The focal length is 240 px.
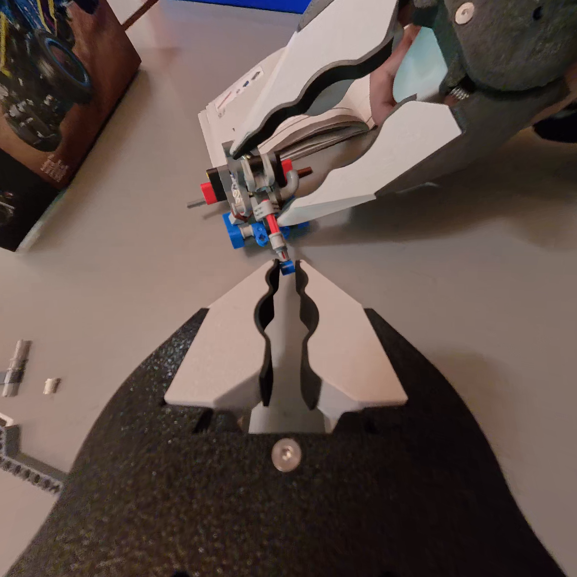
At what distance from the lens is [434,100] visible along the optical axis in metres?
0.116

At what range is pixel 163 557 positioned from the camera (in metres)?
0.038

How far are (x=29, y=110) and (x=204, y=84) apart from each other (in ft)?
0.512

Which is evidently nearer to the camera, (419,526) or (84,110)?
(419,526)

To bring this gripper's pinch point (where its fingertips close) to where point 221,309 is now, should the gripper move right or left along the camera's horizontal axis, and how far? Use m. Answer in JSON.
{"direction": "left", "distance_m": 0.027}

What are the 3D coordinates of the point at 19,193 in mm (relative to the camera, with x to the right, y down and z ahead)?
(-228, -80, 205)

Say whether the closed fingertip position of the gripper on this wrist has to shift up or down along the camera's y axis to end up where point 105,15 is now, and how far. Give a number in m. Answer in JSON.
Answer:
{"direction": "up", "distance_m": 0.256}

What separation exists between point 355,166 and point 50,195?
27.7cm

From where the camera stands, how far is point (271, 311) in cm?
11.1

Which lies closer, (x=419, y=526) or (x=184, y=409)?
(x=419, y=526)

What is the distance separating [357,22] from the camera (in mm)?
101

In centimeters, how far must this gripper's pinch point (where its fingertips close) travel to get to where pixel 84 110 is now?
27.0

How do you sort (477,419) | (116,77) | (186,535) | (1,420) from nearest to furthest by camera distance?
1. (186,535)
2. (477,419)
3. (1,420)
4. (116,77)

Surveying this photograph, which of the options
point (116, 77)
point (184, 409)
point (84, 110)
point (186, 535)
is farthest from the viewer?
point (116, 77)

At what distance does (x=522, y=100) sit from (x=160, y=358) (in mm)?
162

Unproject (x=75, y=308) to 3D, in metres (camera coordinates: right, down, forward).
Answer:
(-0.166, 0.016, 0.190)

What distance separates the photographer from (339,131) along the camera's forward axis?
0.201m

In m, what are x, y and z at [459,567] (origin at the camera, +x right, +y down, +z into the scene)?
(0.026, 0.043, 0.037)

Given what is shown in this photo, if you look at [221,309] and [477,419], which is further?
[477,419]

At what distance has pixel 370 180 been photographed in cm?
11.9

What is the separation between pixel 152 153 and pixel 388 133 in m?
0.226

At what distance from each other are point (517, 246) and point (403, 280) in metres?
0.074

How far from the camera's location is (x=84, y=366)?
17.2cm

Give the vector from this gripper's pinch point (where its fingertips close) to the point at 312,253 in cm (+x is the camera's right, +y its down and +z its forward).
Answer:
(1.8, -1.1, 2.3)

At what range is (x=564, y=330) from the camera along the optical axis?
0.444 ft

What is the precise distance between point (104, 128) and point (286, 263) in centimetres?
27.6

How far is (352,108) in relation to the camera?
202mm
